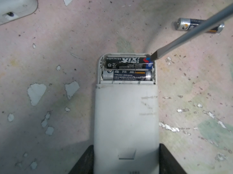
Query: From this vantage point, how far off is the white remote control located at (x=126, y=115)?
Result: The distance from the camera to the white remote control located at (x=126, y=115) is 8.6 centimeters.
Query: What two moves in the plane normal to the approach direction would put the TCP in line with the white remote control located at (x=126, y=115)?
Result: Lining the jaws up with the white remote control located at (x=126, y=115) requires a translation of 0.1 centimeters to the right and 3.0 centimeters up.
